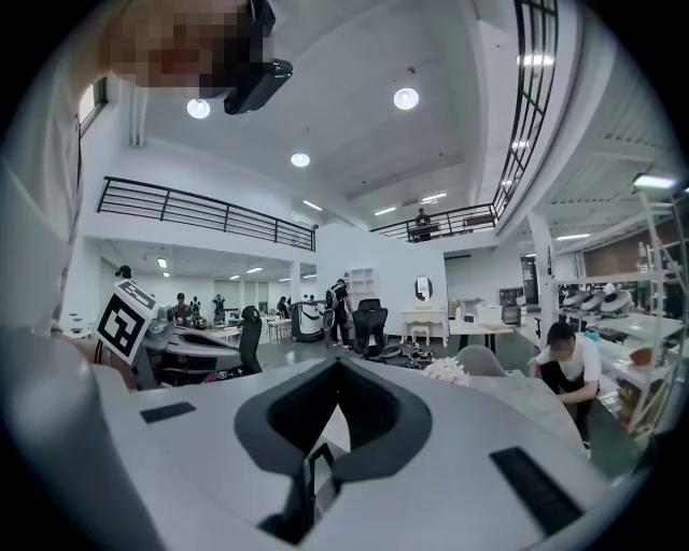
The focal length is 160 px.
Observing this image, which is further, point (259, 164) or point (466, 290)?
point (466, 290)

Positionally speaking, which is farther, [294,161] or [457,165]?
[457,165]

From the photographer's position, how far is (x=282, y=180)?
492.2cm

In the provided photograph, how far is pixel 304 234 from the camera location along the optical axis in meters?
5.539

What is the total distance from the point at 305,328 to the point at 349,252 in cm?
247.4

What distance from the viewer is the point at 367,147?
4575 mm

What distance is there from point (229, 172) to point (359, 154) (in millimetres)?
4215

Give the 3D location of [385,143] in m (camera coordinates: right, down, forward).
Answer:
(1.464, -4.452, 4.369)

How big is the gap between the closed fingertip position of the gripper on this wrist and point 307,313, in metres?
4.185

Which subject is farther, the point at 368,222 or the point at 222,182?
the point at 368,222

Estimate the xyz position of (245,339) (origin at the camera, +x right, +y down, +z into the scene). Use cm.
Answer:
(-103.2, 66.2, 155.2)

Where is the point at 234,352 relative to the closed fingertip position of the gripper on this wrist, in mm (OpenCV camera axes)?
(-153, 58, 98)

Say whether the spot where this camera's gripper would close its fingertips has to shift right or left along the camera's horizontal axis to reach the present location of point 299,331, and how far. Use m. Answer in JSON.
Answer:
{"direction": "left", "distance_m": 1.079}

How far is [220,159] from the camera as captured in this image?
11.081 ft

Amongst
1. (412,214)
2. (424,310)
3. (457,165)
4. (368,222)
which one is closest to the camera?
(424,310)

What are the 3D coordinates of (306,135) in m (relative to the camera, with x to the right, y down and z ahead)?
(-1.068, -4.344, 3.927)

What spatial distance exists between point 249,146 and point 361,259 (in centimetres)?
493.5

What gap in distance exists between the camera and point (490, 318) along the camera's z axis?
151.1 cm

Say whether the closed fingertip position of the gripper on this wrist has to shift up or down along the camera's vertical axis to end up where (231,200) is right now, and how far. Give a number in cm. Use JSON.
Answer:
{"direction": "up", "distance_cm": 218.0}

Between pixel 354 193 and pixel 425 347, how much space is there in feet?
22.535

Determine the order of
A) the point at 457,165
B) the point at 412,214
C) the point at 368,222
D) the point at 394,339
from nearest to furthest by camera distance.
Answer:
the point at 394,339
the point at 457,165
the point at 412,214
the point at 368,222

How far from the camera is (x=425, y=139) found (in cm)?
400.5

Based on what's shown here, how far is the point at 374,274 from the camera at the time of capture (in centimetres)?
426.2

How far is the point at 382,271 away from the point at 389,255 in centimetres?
45.5

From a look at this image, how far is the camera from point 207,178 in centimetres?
313.4

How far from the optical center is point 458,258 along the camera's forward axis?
5167mm

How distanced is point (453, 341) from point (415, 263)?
6.697ft
